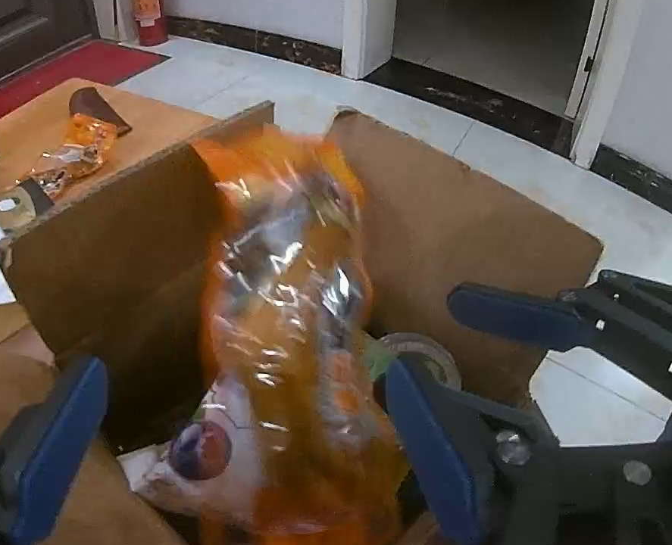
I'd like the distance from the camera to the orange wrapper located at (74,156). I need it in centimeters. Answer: 41.2 centimeters
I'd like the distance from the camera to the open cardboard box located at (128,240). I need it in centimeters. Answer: 16.5 centimeters
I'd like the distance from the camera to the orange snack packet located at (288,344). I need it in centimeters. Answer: 15.4 centimeters
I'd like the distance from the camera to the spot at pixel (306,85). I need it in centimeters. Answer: 155.5 centimeters
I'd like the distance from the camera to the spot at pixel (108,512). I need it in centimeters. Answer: 11.8 centimeters
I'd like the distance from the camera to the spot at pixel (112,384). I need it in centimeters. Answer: 20.4 centimeters
